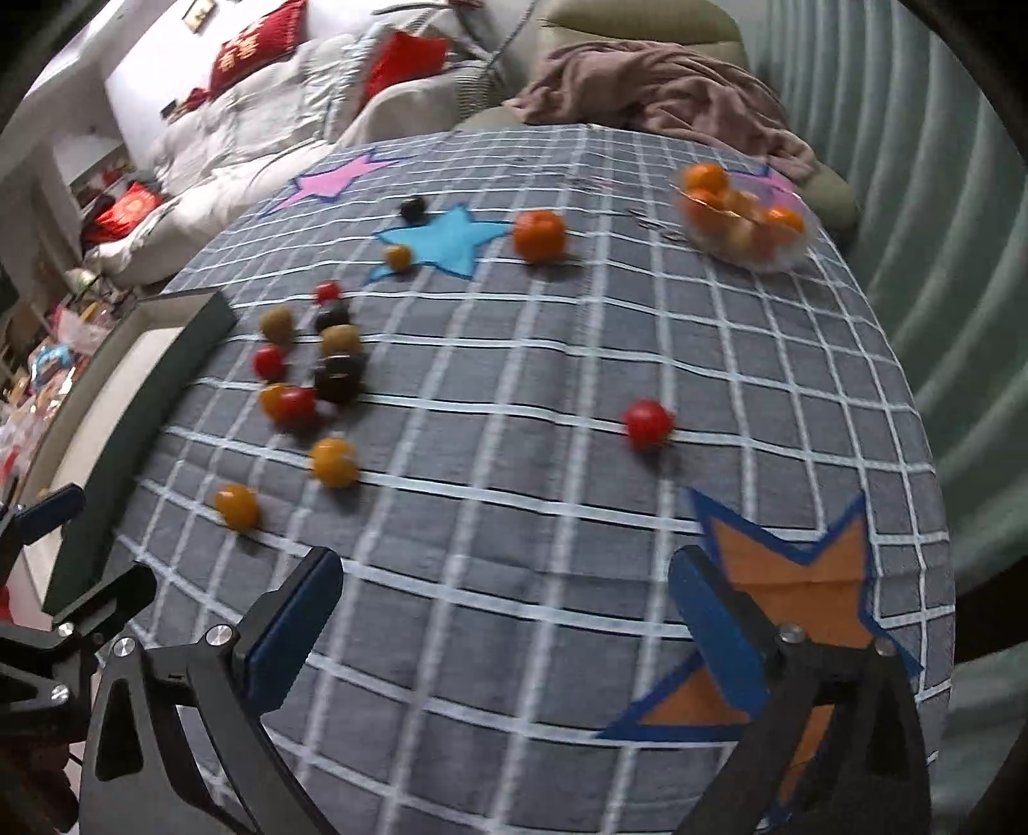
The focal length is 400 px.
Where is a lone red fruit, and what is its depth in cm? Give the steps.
Pixel: (647, 421)
Edges: (642, 399), (657, 445)
Size in pixels = sqrt((657 - 642)^2 + (445 - 399)^2) = 48 px
True size ≈ 2.0 cm
Depth = focal length * true size / size in pixels = 400 * 2.0 / 48 = 16.7 cm
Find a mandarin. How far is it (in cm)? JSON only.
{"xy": [540, 236], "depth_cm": 22.6}
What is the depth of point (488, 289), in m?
0.24
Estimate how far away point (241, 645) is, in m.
0.06
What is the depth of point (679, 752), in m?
0.10
